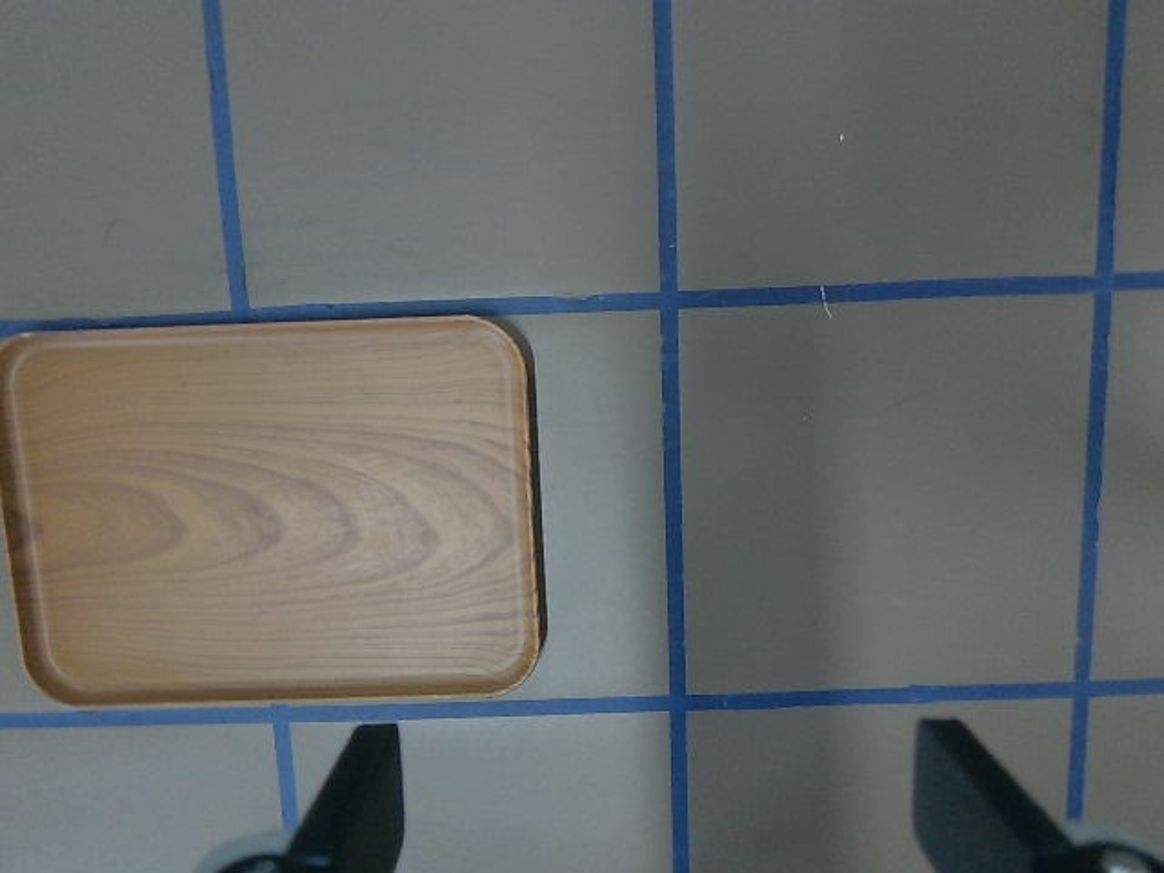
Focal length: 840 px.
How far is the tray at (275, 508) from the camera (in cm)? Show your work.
Real size ≈ 22.8 cm
Edges: (266, 325), (278, 701)
Size in pixels = √((278 - 266)² + (701 - 325)²) = 376 px
Distance = focal length · real size / size in pixels = 840 · 22.8 / 376 = 50.9 cm
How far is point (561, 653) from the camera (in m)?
0.506
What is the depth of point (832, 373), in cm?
48.0
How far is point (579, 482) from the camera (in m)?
0.491
